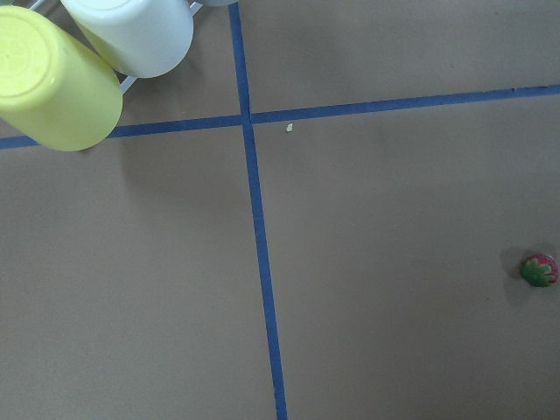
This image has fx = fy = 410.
How far is the surface at (410, 171) from me, looking through this camera, in centimetres? approx. 39.1 cm
distance from camera to the surface at (23, 332), in centimetres? approx. 35.9 cm
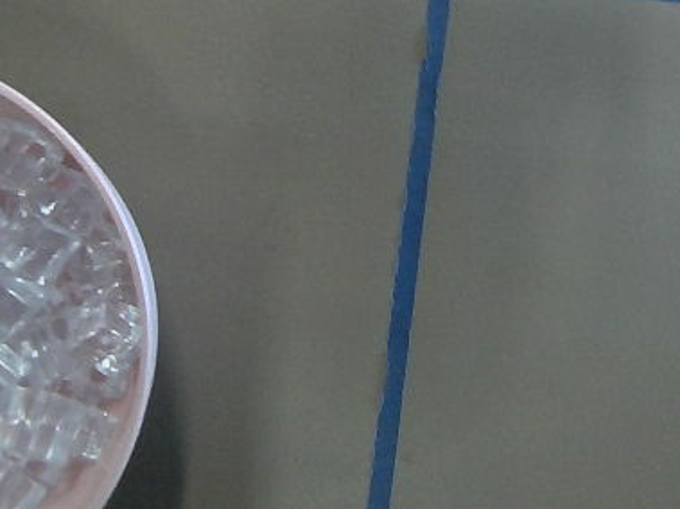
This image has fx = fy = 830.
How far is the surface at (370, 359) from me, looking through this camera, in centimetres? approx. 38.8 cm
distance from camera to the surface at (584, 332), in centimetres? approx. 38.4 cm
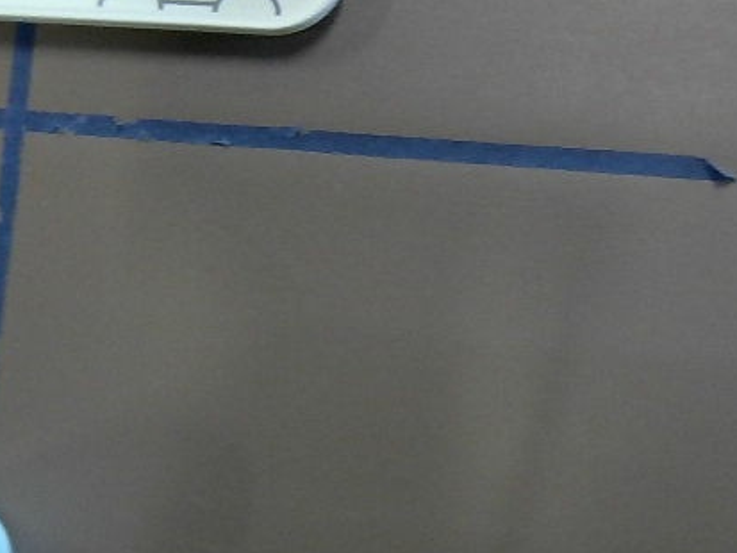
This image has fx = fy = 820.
How far is the surface at (507, 264) from me, looking through this camera, in centimetres? approx. 35.5 cm
distance from camera to the surface at (2, 297), in centimetres? approx. 38.3 cm
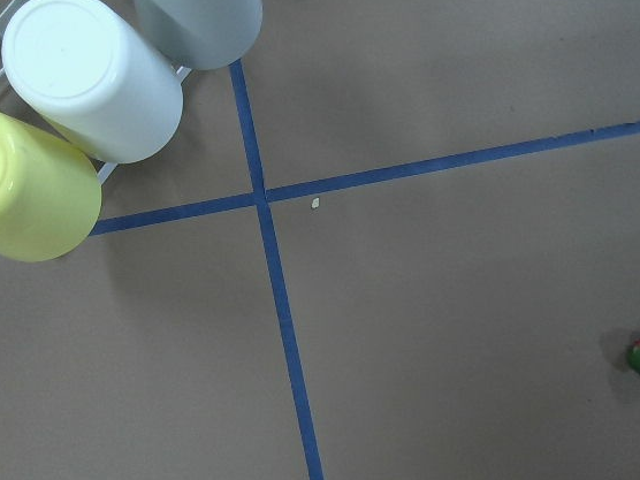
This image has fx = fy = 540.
How far is the surface at (325, 479) from me, looking through this camera, in centimetres? approx. 37.9 cm
distance from camera to the surface at (99, 263), in centimetres? approx. 38.7 cm
